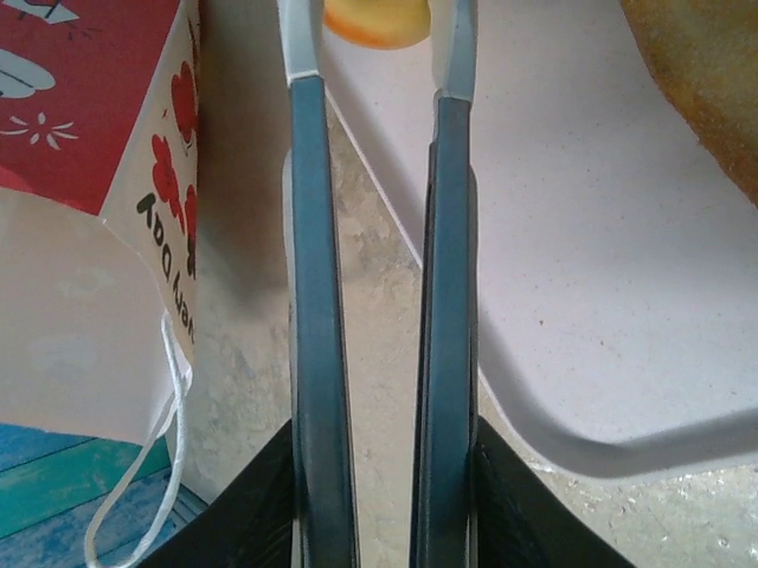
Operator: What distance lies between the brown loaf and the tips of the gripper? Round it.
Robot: roughly 4 in
